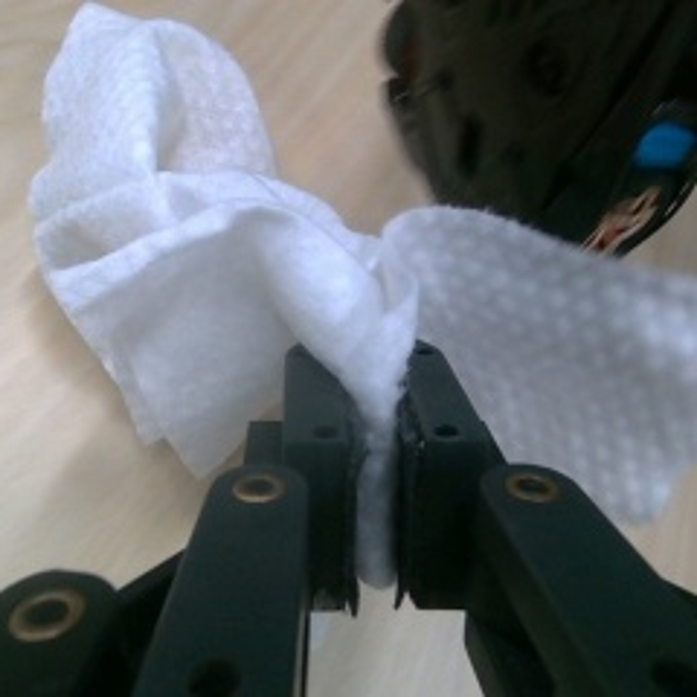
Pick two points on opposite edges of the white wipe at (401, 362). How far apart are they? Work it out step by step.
Actual span ≈ 11.1 cm
Edges: (33, 190), (669, 488)
Span in pixels = √((669 − 33)² + (488 − 190)²) = 702 px
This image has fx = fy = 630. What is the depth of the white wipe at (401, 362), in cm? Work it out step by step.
Depth = focal length × actual span / span in pixels = 630 × 11.1 / 702 = 10.0 cm
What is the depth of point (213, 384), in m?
0.101
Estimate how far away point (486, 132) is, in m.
0.114
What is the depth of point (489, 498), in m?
0.066
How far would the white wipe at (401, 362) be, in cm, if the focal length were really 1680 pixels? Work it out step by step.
Depth = focal length × actual span / span in pixels = 1680 × 11.1 / 702 = 26.6 cm
